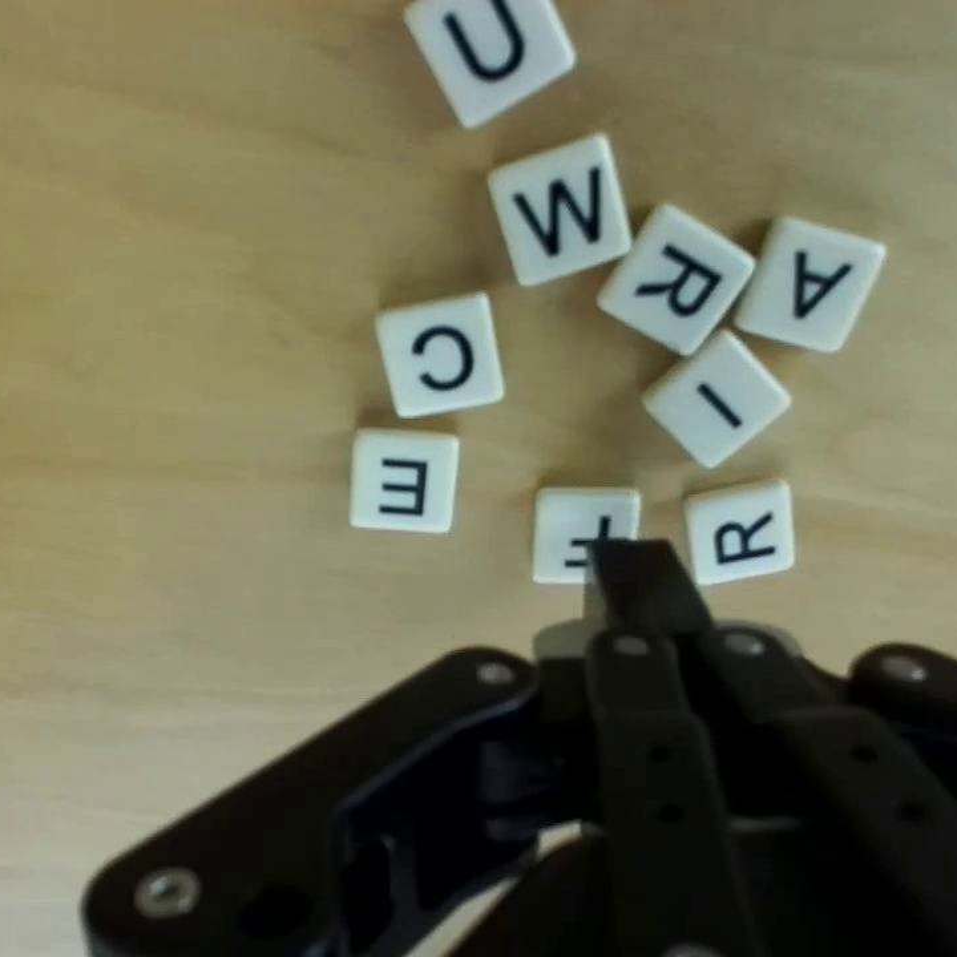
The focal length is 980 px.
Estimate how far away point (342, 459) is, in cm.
17.3
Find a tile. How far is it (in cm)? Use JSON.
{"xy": [818, 270], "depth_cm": 15.5}
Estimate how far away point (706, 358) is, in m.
0.162
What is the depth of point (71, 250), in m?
0.154
